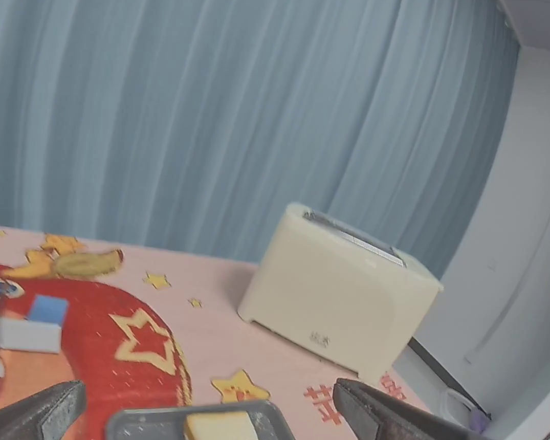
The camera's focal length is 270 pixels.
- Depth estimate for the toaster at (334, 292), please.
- 0.326m
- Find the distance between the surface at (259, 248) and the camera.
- 1.210m
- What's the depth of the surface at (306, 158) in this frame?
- 1.150m
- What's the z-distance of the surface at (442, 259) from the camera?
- 2.070m
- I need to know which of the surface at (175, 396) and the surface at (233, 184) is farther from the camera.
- the surface at (233, 184)
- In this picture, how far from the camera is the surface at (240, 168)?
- 1.033m
